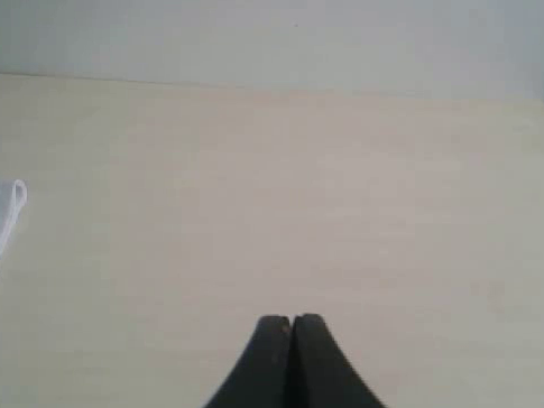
**Question:** Tell me if the spot at (374, 91) is farther away than the spot at (309, 131). Yes or no?
**Answer:** yes

**Question:** Give me the depth of the spot at (294, 287). Roughly is fine.
**Answer:** The camera is 399 millimeters from the spot at (294, 287).

**Question:** How far is the spot at (102, 24) from me, looking through this camera? Roughly is fine.
**Answer:** Close to 641 millimeters.

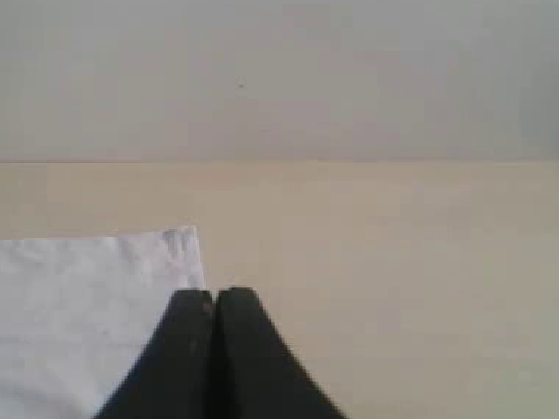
**Question:** Tell me if the spot at (409, 260) is farther away than the spot at (175, 416). Yes or no?
**Answer:** yes

**Question:** Give me the depth of the spot at (461, 194). Roughly is fine.
**Answer:** The camera is 705 millimeters from the spot at (461, 194).

**Question:** How far is the spot at (518, 83) from me, looking through this camera? Roughly is fine.
**Answer:** Close to 721 millimeters.

